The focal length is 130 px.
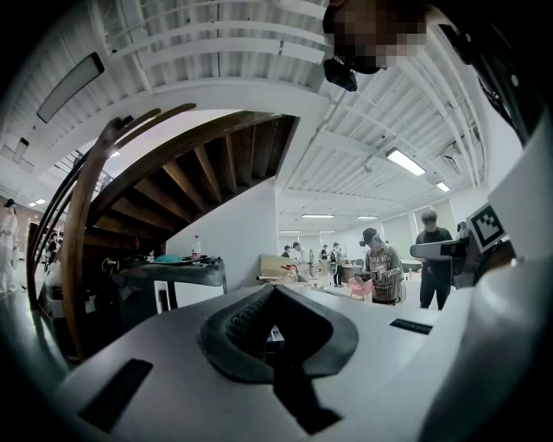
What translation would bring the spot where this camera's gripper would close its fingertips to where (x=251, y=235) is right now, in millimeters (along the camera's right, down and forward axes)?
(-390, 173, 1931)

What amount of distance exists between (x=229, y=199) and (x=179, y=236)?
971 millimetres

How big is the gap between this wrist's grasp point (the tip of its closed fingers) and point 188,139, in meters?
1.135

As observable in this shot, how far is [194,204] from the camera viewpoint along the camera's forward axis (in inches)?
59.26

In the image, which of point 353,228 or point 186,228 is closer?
point 186,228

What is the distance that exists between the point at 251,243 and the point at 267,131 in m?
1.554

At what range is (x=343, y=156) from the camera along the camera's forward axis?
1938 mm

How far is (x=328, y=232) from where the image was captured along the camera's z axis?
5127mm

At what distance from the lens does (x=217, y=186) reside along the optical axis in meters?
1.605

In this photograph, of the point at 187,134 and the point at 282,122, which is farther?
the point at 282,122

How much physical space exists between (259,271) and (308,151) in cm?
185.9

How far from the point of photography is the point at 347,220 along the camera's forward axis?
4888 mm

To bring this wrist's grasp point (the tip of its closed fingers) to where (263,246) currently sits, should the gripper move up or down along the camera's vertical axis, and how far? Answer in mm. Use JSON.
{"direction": "down", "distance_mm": 355}

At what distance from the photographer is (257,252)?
200.6 centimetres

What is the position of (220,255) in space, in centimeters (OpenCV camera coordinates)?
(-83.2, 52.9, 184.7)

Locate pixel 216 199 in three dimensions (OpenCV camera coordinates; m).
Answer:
(-0.880, -0.316, 1.817)

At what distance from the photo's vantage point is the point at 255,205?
215.2 cm

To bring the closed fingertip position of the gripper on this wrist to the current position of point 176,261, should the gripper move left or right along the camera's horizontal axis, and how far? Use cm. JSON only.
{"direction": "left", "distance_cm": 71.7}

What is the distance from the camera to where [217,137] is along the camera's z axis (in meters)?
0.856

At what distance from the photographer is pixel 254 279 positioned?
6.233 feet

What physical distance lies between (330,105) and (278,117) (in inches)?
19.51

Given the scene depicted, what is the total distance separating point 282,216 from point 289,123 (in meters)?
3.694

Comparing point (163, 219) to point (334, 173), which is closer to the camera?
point (163, 219)

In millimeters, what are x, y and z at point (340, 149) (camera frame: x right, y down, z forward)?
(868, -969, 1529)

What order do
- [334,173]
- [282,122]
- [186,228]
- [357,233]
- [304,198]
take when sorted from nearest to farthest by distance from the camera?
[282,122]
[186,228]
[334,173]
[304,198]
[357,233]

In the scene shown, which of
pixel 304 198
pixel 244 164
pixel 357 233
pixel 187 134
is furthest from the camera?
pixel 357 233

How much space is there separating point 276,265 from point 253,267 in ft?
1.161
